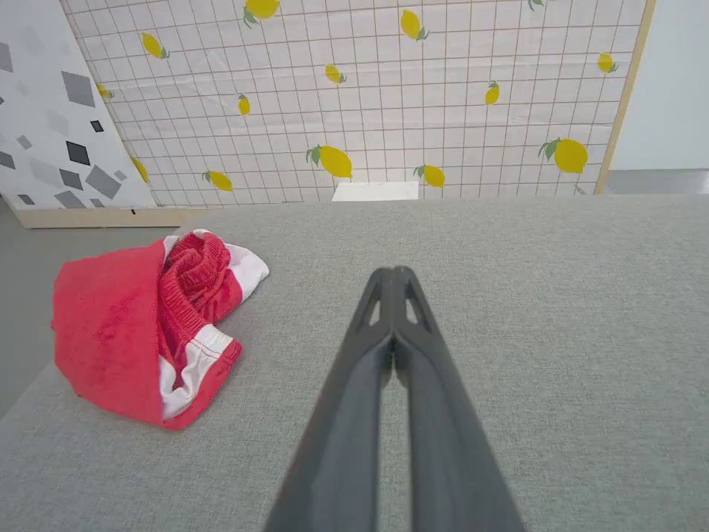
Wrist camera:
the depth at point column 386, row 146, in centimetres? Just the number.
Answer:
88.5
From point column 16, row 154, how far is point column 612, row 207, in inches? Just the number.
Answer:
58.0
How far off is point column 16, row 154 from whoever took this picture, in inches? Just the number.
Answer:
42.0
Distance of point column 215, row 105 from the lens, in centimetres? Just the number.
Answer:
88.3
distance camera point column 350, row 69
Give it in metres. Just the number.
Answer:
0.785
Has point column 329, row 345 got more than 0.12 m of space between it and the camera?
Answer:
Yep.
